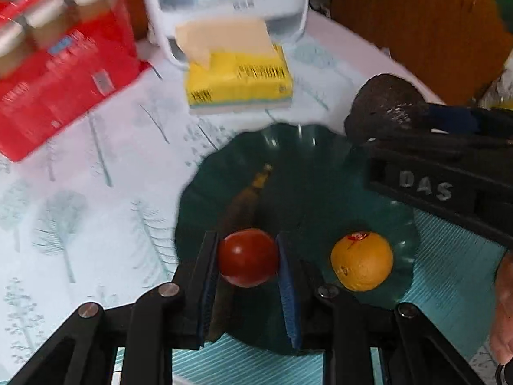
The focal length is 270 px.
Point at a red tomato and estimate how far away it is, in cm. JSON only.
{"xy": [247, 257], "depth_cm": 11.2}
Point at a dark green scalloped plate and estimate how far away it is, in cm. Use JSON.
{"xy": [331, 182], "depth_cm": 27.4}
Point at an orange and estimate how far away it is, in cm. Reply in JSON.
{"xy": [362, 261], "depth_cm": 19.1}
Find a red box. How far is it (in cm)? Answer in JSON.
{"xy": [45, 83], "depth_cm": 27.2}
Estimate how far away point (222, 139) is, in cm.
32.3
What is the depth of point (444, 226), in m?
0.246
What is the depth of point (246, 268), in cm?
11.1
